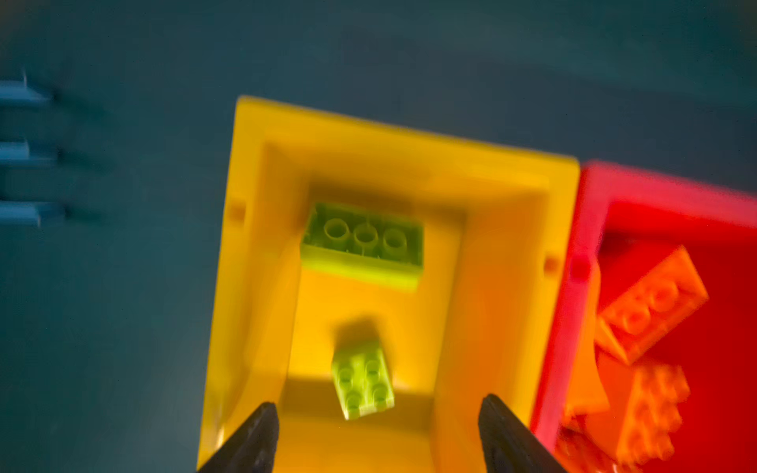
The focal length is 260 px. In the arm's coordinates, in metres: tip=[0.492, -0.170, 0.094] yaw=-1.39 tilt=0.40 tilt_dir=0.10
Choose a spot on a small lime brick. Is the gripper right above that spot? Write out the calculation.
Small lime brick: pixel (363, 378)
Going straight down, the gripper lands at: (368, 330)
Gap right in the image ≈ -0.003 m
Gap up in the image ≈ -0.022 m
Image right, in the arm's axes = (cos(yaw), sin(yaw)) = (cos(-1.39), sin(-1.39)) = (0.180, -0.984)
Image up, in the arm's axes = (-sin(yaw), cos(yaw)) = (0.984, 0.180)
Move = gap right · image right + gap up · image up = -0.003 · (0.180, -0.984) + (-0.022) · (0.984, 0.180) = (-0.022, -0.001) m
Goal = tip + move = (0.492, -0.170) + (-0.022, -0.001) = (0.470, -0.171) m
Length of the move = √((-0.022)² + (-0.001)²) = 0.022 m
Lined up (within 0.02 m)? 0.022 ≥ 0.02, so no
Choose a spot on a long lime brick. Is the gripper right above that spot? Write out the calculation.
Long lime brick: pixel (363, 241)
Going straight down, the gripper lands at: (368, 330)
Gap right in the image ≈ -0.002 m
Gap up in the image ≈ 0.053 m
Image right, in the arm's axes = (cos(yaw), sin(yaw)) = (cos(-1.39), sin(-1.39)) = (0.180, -0.984)
Image up, in the arm's axes = (-sin(yaw), cos(yaw)) = (0.984, 0.180)
Move = gap right · image right + gap up · image up = -0.002 · (0.180, -0.984) + 0.053 · (0.984, 0.180) = (0.052, 0.012) m
Goal = tip + move = (0.492, -0.170) + (0.052, 0.012) = (0.544, -0.158) m
Length of the move = √(0.052² + 0.012²) = 0.053 m
Lined up (within 0.02 m)? 0.053 ≥ 0.02, so no
